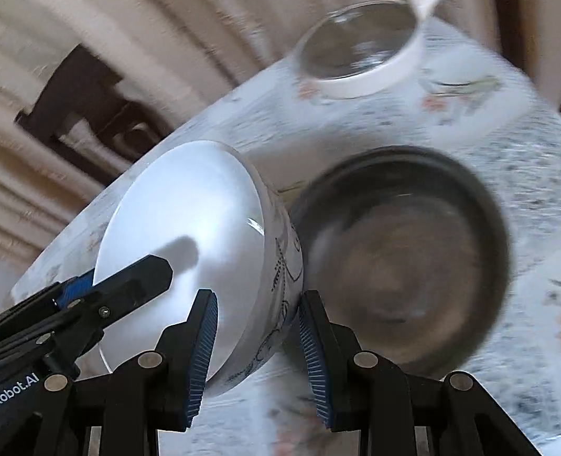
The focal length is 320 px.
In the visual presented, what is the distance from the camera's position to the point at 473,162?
204 mm

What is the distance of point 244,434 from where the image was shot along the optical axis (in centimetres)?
20.8

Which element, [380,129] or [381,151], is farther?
[380,129]

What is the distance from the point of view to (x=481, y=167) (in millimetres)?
199

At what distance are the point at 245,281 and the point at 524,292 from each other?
0.554ft

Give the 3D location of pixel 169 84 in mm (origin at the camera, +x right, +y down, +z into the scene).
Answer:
(-205, -267, 535)

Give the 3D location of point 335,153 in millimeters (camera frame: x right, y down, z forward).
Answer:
(49, -65, 277)

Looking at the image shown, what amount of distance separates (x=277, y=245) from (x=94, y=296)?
0.081 meters

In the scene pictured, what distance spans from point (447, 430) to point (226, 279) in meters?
0.141

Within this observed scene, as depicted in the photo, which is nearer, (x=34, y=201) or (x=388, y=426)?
(x=388, y=426)

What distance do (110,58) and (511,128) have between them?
59.7cm

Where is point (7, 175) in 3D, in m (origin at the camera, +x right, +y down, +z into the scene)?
(-0.737, -0.135, 0.634)

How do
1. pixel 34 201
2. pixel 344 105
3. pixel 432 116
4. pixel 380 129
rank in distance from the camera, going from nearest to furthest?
pixel 432 116 → pixel 380 129 → pixel 344 105 → pixel 34 201

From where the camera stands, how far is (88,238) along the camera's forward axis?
482 mm

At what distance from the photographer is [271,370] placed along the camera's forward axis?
22.3 centimetres

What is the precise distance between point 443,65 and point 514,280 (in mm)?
206

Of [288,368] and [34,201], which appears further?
[34,201]

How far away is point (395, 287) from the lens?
19.7 centimetres

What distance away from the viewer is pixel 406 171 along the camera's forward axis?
0.606ft

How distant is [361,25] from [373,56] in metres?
0.062

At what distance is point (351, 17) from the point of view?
0.301 metres

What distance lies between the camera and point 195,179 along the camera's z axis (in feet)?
0.543

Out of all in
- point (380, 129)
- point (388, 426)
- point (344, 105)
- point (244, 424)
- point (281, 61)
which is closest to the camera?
point (388, 426)
